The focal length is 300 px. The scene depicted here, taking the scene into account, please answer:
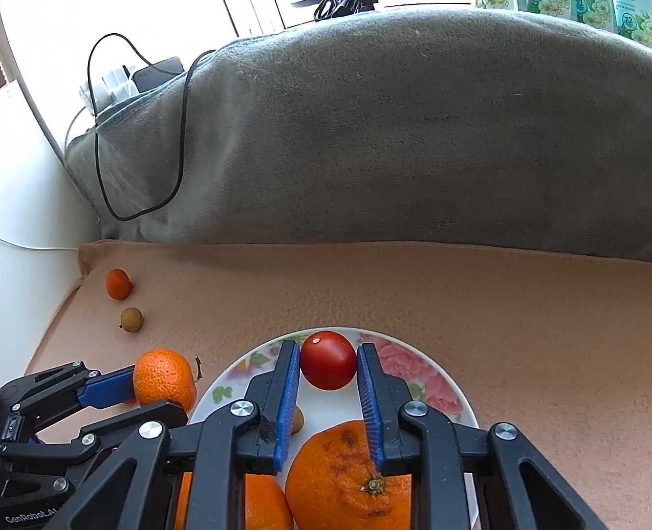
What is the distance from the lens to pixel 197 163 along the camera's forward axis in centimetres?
24.0

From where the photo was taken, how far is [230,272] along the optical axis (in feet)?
0.98

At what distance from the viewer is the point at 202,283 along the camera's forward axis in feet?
1.00

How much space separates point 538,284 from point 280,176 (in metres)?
0.21

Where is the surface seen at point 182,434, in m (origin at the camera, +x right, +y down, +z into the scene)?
(-0.040, 0.047, 0.068)

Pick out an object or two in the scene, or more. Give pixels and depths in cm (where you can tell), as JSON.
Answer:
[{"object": "red tomato", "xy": [328, 366], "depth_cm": 11.2}, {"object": "plate", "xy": [421, 372], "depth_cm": 15.7}, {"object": "small brown fruit", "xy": [297, 420]}]

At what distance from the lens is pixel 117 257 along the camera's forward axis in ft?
1.31

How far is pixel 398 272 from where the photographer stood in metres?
0.23

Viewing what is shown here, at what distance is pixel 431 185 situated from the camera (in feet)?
0.62

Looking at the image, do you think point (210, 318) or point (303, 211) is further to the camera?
point (210, 318)

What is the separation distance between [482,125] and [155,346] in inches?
13.06

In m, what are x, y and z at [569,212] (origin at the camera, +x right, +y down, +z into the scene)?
(0.177, -0.040, 0.164)

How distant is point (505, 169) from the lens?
162 mm

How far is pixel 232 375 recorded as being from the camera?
0.19 m

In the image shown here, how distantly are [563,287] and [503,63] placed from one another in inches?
6.46

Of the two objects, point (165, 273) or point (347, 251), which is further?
point (165, 273)

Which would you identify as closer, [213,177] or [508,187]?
[508,187]

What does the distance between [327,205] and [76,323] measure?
41.6 centimetres
